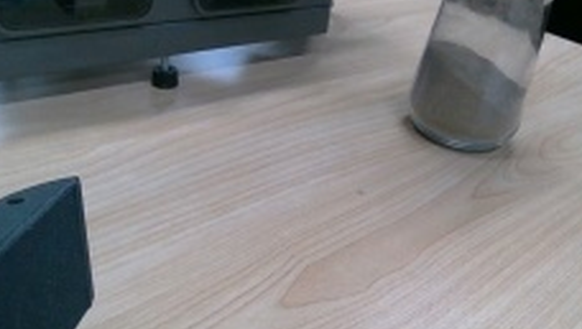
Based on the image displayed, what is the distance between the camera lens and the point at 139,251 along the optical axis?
0.216 metres

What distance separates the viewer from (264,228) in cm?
24.0

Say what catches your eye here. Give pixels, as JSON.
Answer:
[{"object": "small glass shaker", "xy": [493, 21]}]

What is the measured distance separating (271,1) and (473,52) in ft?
0.449

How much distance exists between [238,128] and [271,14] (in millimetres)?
102

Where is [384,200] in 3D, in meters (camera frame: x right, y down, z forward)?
(0.046, 0.018, 0.271)

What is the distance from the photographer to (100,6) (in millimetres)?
284

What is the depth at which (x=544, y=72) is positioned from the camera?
1.548 feet

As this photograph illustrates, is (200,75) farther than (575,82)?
No

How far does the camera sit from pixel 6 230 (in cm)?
7.5

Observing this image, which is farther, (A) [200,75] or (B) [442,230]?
(A) [200,75]

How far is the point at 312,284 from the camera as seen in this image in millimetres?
214

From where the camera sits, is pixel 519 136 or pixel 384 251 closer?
pixel 384 251

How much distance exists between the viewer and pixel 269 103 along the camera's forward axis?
1.149 feet

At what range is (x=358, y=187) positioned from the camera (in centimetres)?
27.9

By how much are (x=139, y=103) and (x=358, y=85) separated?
154 millimetres

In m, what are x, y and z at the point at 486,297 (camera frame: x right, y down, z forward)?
(0.078, 0.053, 0.221)

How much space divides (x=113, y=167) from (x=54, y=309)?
189mm
